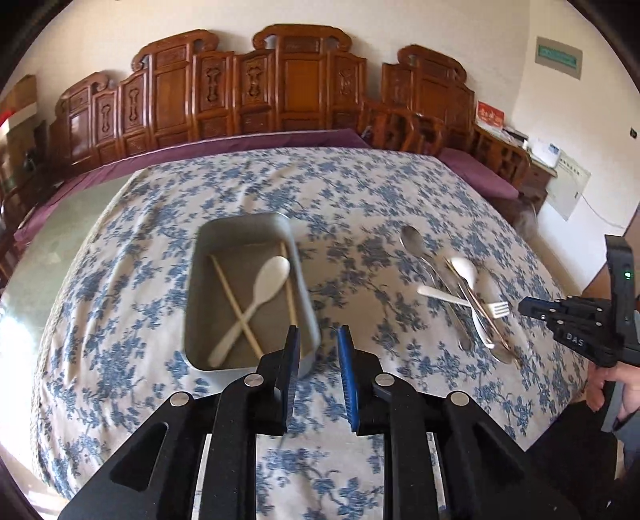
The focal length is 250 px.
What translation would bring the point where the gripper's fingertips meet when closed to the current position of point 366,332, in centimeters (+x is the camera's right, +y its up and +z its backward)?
(5.3, -3.3, -14.0)

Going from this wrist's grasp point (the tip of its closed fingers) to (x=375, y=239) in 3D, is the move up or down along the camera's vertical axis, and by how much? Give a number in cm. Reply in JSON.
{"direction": "up", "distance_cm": 8.7}

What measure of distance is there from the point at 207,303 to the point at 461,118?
175.5 cm

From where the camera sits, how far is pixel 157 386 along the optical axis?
0.653 ft

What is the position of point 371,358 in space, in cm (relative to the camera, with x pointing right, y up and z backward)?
(2.1, -3.5, -9.4)

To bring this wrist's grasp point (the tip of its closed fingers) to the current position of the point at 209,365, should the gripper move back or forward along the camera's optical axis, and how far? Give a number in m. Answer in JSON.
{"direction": "forward", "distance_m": 0.086}

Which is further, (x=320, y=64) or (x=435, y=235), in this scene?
(x=320, y=64)

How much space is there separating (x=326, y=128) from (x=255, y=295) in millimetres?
1196

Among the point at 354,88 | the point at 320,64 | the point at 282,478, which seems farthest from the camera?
the point at 354,88

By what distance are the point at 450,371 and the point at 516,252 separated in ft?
1.19

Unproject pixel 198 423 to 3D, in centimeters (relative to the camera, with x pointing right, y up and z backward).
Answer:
(-4.0, -5.0, -6.3)

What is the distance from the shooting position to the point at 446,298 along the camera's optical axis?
301 millimetres

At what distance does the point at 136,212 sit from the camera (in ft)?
1.33

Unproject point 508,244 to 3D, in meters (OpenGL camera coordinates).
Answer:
(0.419, 0.063, -0.427)

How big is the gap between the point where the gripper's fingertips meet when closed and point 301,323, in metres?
0.14

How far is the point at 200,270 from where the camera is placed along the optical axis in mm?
273

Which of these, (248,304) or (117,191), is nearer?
(248,304)

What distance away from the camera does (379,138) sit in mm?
983

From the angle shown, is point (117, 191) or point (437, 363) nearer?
point (437, 363)

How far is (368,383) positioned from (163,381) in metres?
0.23

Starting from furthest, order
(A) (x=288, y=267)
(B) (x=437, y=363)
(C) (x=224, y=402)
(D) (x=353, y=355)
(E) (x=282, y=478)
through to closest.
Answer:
(A) (x=288, y=267)
(B) (x=437, y=363)
(E) (x=282, y=478)
(D) (x=353, y=355)
(C) (x=224, y=402)

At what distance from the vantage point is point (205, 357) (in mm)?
223

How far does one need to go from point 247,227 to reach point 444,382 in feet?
1.04

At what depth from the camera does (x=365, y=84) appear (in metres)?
1.04

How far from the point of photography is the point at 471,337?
271 millimetres

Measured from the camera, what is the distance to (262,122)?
108.2 cm
